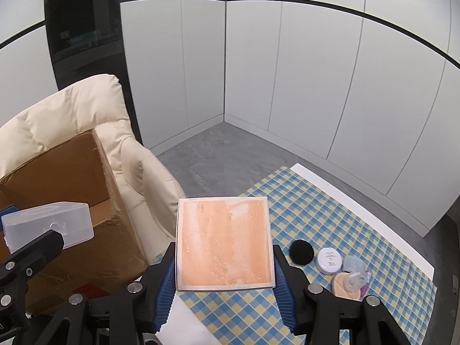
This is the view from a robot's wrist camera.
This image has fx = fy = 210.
the peach-coloured box at (224, 235) physical width:
4.9 cm
Euclidean the peach-coloured box at (224, 235)–the cardboard box at (73, 171):
46.1 cm
the peach-coloured box at (224, 235) depth value:
10.4 cm
